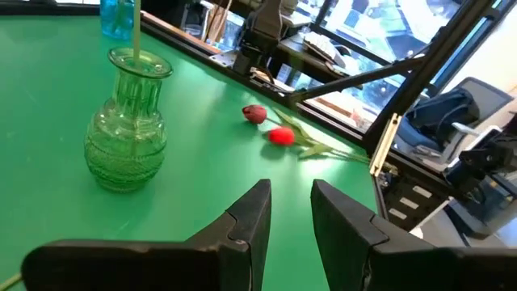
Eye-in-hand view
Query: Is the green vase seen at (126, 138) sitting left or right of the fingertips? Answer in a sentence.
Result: Aligning the TCP with the green vase seen at (126, 138) requires a shift to the left.
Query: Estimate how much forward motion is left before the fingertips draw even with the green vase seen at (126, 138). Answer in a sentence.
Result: Moving straight along its axis, the tool tip reaches the level of the green vase seen at (126, 138) after 12.3 cm.
